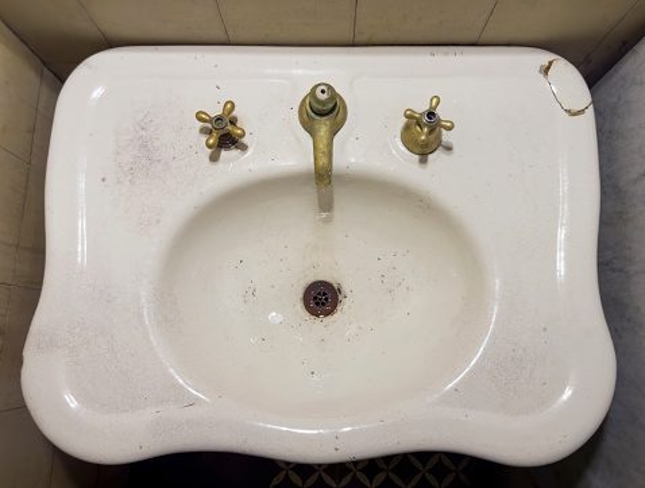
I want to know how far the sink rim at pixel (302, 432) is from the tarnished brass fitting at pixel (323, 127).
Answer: The distance is about 11.2 inches.
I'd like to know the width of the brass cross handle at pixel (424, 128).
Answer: Somewhere near 2.3 inches.
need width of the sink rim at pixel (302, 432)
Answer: Probably around 20.3 inches.
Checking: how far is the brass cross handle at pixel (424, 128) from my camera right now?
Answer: Depth: 18.8 inches.
